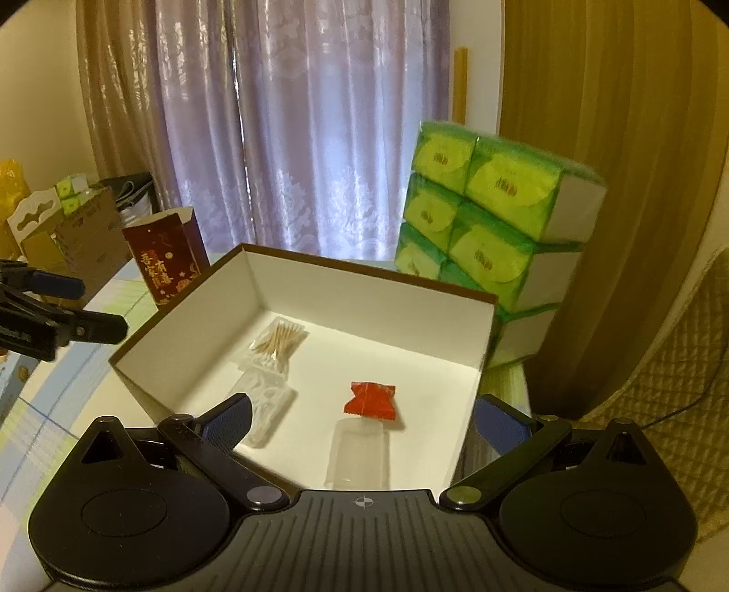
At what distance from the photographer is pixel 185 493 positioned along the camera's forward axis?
0.052 meters

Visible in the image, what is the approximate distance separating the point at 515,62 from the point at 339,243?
1.265 metres

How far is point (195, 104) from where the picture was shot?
45.04 inches

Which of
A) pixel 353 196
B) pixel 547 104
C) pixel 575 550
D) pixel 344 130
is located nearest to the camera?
pixel 575 550

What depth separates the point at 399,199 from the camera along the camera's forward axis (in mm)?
1348

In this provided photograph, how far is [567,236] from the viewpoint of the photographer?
30.5 cm

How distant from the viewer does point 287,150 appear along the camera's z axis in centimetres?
129.2

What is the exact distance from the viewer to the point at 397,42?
92.9cm

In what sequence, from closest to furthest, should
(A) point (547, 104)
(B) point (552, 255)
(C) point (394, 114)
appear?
(B) point (552, 255) < (A) point (547, 104) < (C) point (394, 114)

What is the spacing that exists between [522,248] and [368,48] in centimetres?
113.6

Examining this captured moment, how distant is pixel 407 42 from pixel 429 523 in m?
1.330

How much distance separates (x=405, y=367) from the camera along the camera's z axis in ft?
1.379

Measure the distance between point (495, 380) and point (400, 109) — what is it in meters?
1.095

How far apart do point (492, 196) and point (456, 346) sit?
181mm

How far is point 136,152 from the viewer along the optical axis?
1345 millimetres

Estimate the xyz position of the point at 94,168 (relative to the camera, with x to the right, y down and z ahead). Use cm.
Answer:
(-152.9, -83.0, 134.2)

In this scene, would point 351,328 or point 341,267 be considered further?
point 351,328

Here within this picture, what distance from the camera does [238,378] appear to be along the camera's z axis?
41.5cm

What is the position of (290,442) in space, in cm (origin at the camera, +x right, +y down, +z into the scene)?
(-7.9, 13.8, 34.4)

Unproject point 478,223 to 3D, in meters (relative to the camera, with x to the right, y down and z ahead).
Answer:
(0.133, -0.106, 0.371)

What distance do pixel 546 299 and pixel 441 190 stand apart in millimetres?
200

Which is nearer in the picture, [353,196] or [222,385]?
[222,385]

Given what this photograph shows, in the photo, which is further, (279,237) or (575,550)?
(279,237)
